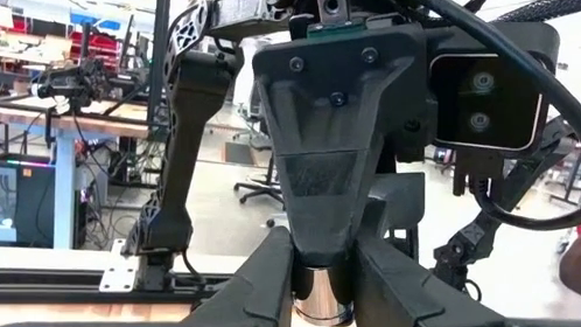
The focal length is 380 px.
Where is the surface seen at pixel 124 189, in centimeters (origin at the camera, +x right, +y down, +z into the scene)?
(-136.5, 21.7, 309.3)

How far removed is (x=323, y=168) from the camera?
4.26 inches

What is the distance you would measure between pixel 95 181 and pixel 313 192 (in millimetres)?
2575

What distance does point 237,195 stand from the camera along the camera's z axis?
12.365ft

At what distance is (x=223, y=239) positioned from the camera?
2.749m

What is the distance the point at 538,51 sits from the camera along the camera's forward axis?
144 mm

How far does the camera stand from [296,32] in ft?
0.469

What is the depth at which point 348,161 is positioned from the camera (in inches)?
4.25

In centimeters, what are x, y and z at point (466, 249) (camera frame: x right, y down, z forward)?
(35.5, 17.3, 75.2)

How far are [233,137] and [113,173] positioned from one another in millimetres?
2033

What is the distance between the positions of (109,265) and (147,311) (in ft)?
0.422

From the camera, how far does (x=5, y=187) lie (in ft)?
6.712

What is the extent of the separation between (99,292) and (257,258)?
60.8 cm

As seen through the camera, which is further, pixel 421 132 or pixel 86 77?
pixel 86 77

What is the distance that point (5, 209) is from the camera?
2.077m

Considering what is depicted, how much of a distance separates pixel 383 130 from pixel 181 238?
1.760 feet

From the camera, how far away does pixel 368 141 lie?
110 millimetres

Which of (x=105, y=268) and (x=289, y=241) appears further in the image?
(x=105, y=268)

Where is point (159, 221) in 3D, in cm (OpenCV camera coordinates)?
(-19.8, 8.7, 56.7)

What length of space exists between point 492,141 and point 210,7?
0.338 m

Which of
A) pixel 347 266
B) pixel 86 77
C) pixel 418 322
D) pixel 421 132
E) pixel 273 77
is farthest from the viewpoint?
pixel 86 77

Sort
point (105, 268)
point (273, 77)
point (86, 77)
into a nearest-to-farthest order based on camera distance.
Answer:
point (273, 77) → point (105, 268) → point (86, 77)

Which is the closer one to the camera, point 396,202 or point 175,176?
point 396,202
